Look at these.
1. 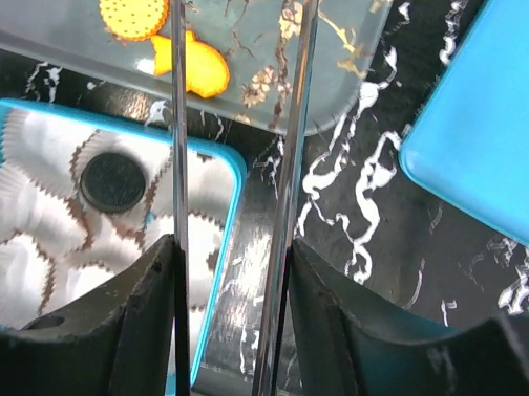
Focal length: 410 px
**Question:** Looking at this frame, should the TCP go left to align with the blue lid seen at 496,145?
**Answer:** No

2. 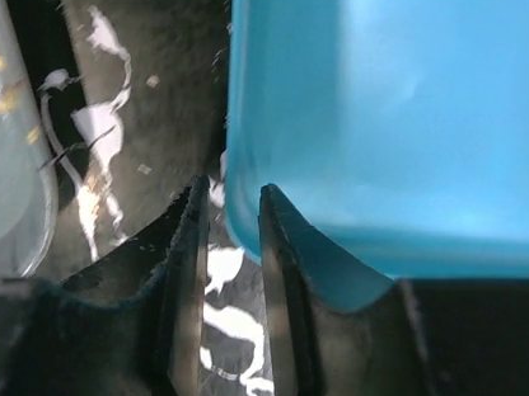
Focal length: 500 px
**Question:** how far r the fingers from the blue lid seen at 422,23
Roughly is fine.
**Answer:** 7 cm

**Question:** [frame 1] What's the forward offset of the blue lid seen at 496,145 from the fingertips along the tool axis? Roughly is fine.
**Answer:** 13 cm

